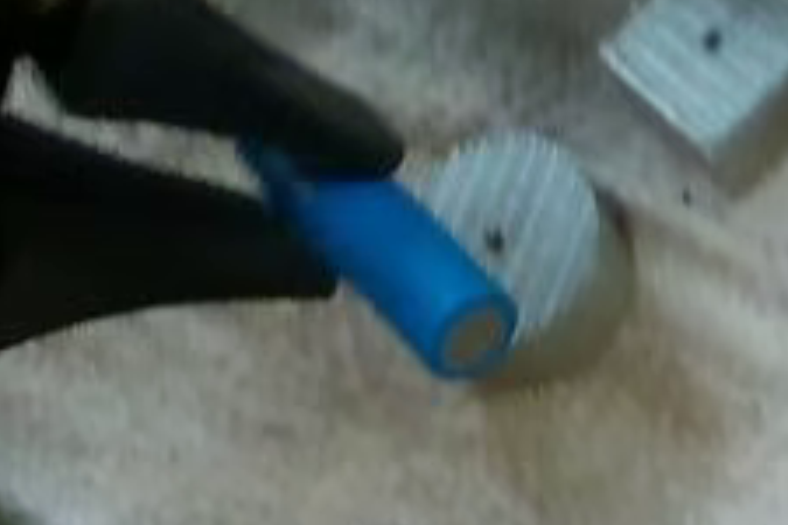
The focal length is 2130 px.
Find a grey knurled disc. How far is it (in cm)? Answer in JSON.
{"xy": [516, 197], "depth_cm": 48.0}
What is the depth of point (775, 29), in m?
0.470
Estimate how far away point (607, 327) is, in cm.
49.0
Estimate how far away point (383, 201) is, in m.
0.359
